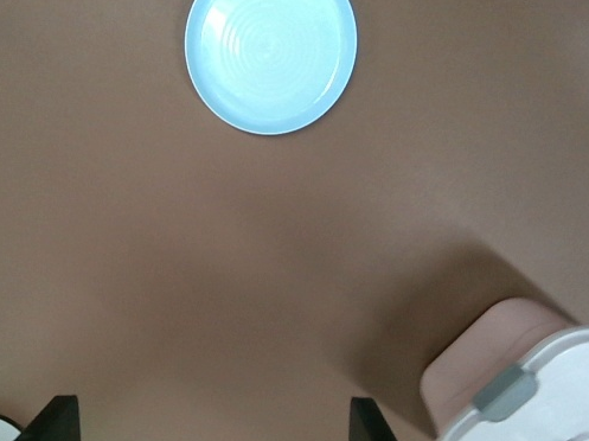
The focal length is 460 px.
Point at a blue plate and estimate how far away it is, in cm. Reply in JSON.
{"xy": [271, 36], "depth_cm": 50.3}
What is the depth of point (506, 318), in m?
0.558
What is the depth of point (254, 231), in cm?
58.0
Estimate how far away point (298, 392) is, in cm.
65.7
